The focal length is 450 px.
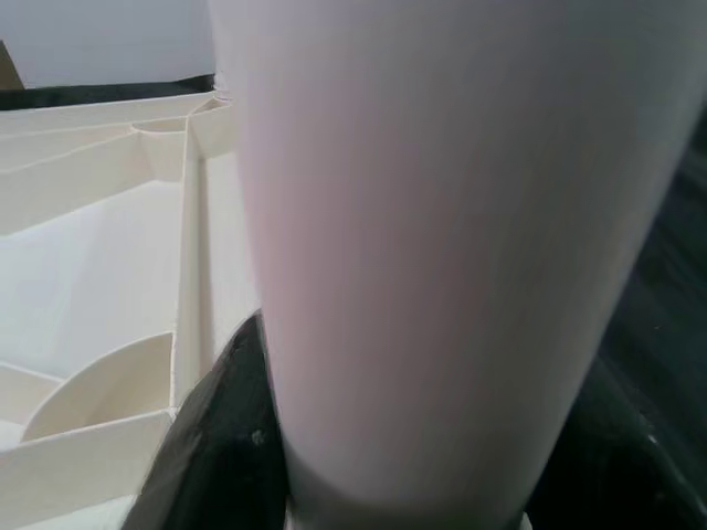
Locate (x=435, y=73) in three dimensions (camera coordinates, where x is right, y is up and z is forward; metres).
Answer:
(0.008, 0.017, 0.042)

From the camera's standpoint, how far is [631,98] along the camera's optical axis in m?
0.04

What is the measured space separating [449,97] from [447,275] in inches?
0.74

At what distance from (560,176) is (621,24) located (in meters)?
0.01

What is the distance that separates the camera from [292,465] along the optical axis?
62 mm

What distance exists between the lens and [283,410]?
2.34 inches

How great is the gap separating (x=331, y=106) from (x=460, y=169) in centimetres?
1.5

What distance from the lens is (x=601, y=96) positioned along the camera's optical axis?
4.1cm

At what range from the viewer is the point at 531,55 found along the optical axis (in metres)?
0.04

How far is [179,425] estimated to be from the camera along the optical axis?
61 mm

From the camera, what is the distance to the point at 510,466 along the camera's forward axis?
0.06 m

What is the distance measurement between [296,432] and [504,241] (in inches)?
1.42

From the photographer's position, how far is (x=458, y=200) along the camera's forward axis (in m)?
0.05

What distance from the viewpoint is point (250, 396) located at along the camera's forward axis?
2.37 inches

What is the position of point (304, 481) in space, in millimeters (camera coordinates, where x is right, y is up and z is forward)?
(-7, -31, 61)

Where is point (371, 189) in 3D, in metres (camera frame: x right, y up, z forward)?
(0.002, 0.007, 0.047)
